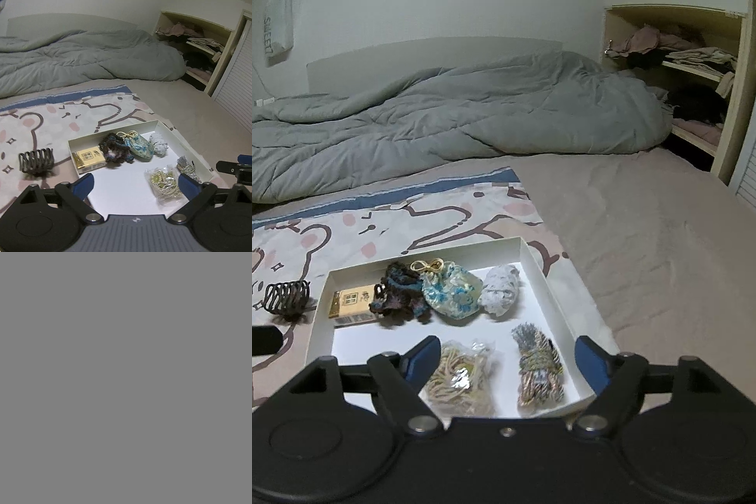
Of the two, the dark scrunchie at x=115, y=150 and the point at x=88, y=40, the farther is the point at x=88, y=40.
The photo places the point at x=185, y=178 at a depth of 4.5 inches.
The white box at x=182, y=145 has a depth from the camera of 16.9 inches.
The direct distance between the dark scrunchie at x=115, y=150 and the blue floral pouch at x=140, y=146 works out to 2.7 inches.
